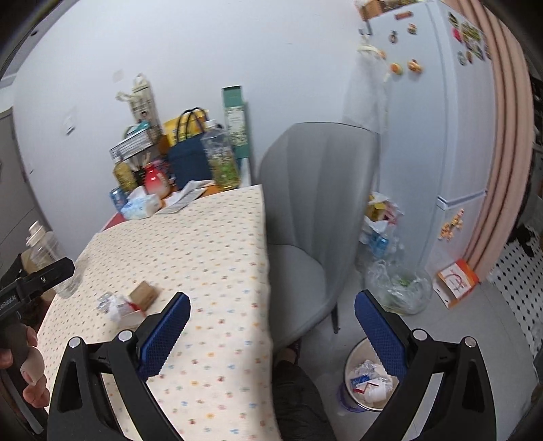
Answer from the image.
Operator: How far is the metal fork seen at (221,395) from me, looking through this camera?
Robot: I don't see the metal fork anywhere in the frame.
Operator: Point to a grey chair, then give the depth in metres.
Robot: (315,210), 0.682 meters
Operator: Is a white trash bin visible? Yes or no?
Robot: Yes
Operator: How far into the scene is point (250,157), counting from the camera?
Robot: That's 1.016 meters.
Operator: Is point (313,392) farther from the camera than point (398,276)? Yes or no?
Robot: No
Operator: Do you have the fridge in sight? Yes or no?
Robot: Yes
